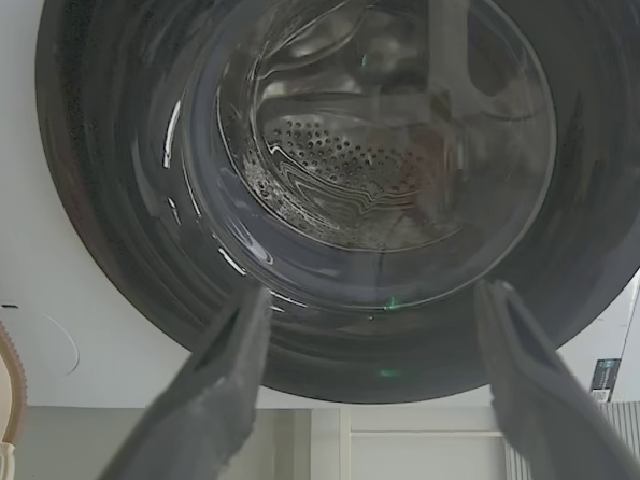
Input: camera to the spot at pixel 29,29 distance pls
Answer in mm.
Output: 430 mm
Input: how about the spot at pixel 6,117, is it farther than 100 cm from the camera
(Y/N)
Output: N
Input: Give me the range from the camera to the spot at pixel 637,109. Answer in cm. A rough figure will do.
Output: 36 cm
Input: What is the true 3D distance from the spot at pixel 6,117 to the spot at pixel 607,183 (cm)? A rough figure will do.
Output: 49 cm
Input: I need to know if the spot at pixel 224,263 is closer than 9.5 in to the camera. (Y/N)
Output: N
